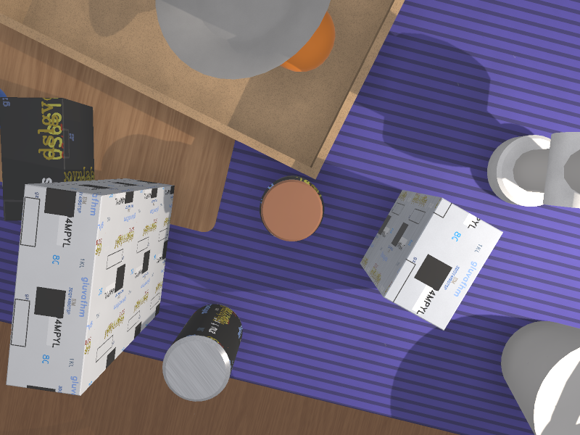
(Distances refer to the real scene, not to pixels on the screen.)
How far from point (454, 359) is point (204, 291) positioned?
311 mm

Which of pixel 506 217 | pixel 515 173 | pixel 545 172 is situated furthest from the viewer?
pixel 506 217

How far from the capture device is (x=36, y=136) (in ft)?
1.67

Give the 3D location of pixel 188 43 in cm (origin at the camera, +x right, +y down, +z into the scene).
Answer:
(-10.3, -17.6, 51.0)

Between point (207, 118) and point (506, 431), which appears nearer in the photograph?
point (207, 118)

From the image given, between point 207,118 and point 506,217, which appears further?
point 506,217

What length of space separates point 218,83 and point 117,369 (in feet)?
4.15

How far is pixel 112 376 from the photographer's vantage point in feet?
5.17

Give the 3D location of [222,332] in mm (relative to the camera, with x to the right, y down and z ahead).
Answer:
(-69, 118, 518)

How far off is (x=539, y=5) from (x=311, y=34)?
0.29 meters

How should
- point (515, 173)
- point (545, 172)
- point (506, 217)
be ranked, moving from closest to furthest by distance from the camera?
1. point (545, 172)
2. point (515, 173)
3. point (506, 217)

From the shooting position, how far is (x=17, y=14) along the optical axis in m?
0.55

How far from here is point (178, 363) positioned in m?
0.48

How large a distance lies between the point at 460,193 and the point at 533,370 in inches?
8.06

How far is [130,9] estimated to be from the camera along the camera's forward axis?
1.857ft

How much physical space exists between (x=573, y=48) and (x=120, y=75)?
0.50m

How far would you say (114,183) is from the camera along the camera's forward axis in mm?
495

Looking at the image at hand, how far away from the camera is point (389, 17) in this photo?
495 mm

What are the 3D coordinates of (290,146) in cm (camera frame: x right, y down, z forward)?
(0.0, -8.1, 57.9)

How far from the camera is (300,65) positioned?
0.52 metres

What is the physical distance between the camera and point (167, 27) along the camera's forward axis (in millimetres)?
516

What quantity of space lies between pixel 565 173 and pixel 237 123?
1.106ft
